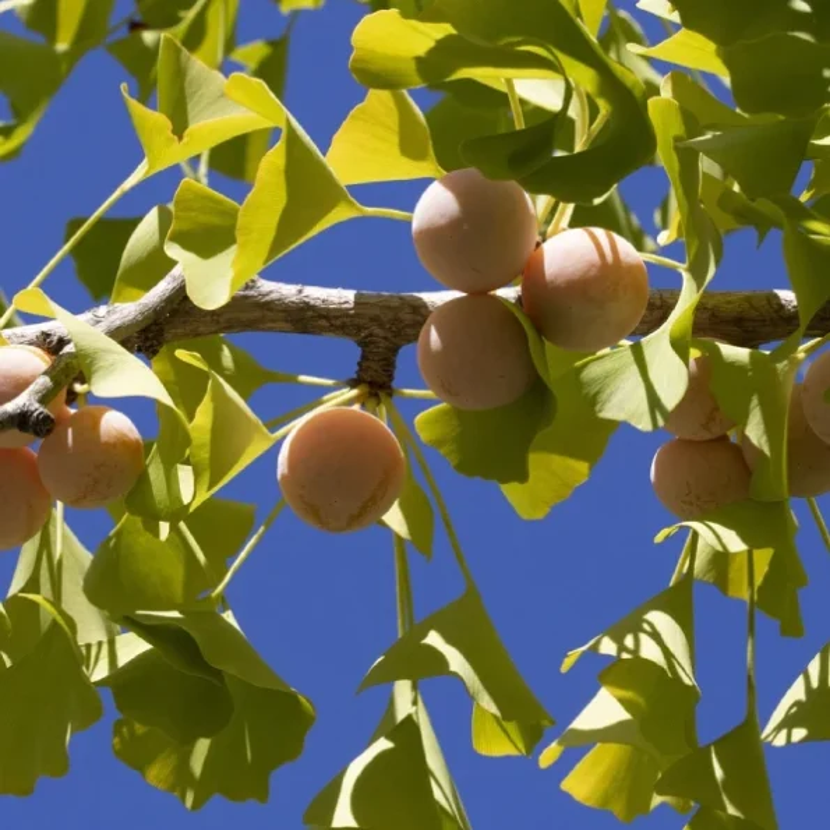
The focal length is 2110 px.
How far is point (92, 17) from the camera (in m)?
0.557
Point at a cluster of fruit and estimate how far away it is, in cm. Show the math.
Position in the image: (493, 258)
Endpoints: (423, 264), (646, 306)
Size in pixels = √((646 − 423)² + (306 − 264)²) = 227 px
Physical size ≈ 4.3 cm
Distance = focal length × physical size / size in pixels = 2110 × 4.3 / 227 = 40.0 cm
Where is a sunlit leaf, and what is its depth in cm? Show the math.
Position in the image: (244, 731)
Endpoints: (208, 613), (223, 797)
Size in pixels = √((223 − 208)² + (797 − 613)²) = 185 px
Physical size ≈ 4.0 cm
Distance = focal length × physical size / size in pixels = 2110 × 4.0 / 185 = 45.6 cm
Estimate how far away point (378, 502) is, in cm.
42.9
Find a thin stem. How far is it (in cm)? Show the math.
Position in the image: (433, 488)
Endpoints: (385, 395), (476, 589)
Size in pixels = √((476 − 385)² + (589 − 395)²) = 214 px
Physical size ≈ 4.7 cm
Distance = focal length × physical size / size in pixels = 2110 × 4.7 / 214 = 46.3 cm
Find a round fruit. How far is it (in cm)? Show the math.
Position in the image: (585, 289)
Endpoints: (523, 303), (647, 275)
Size in pixels = √((647 − 523)² + (303 − 275)²) = 127 px
Physical size ≈ 2.4 cm
Distance = focal length × physical size / size in pixels = 2110 × 2.4 / 127 = 39.9 cm
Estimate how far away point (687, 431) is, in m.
0.435
